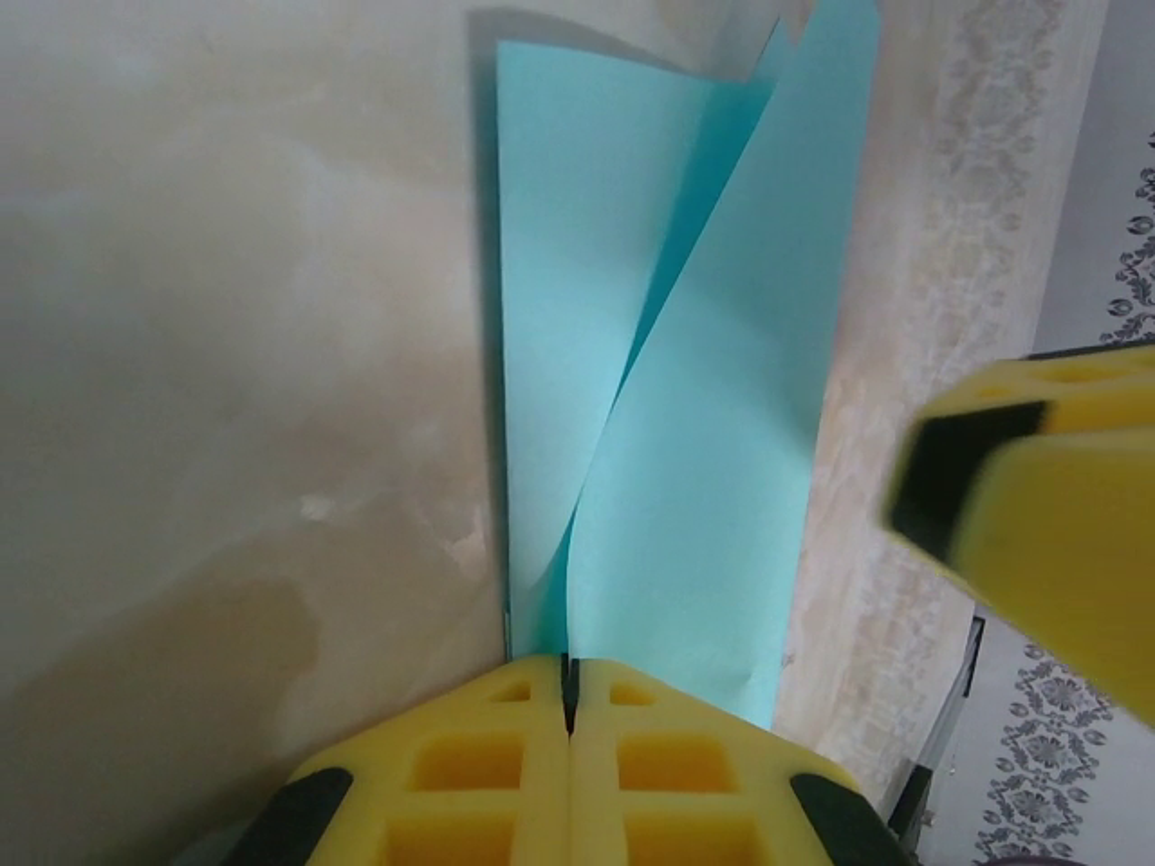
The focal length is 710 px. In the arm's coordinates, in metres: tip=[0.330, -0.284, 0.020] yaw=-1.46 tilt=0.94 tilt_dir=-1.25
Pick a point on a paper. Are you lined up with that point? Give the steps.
Paper: at (686, 415)
Going straight down, the gripper lands at: (538, 682)
Offset right in the picture ~ 0.023 m
Offset up in the picture ~ 0.035 m
Picture right, in the arm's axes = (cos(yaw), sin(yaw)) = (cos(-1.46), sin(-1.46)) = (0.111, -0.994)
Picture up, in the arm's axes = (-sin(yaw), cos(yaw)) = (0.994, 0.111)
Move = offset right * picture right + offset up * picture up = 0.023 * (0.111, -0.994) + 0.035 * (0.994, 0.111) = (0.037, -0.019) m
New position = tip + move = (0.330, -0.284) + (0.037, -0.019) = (0.367, -0.303) m
Distance to move = sqrt(0.037**2 + (-0.019)**2) = 0.042 m
Lined up (within 0.02 m)? 0.042 >= 0.02, so no
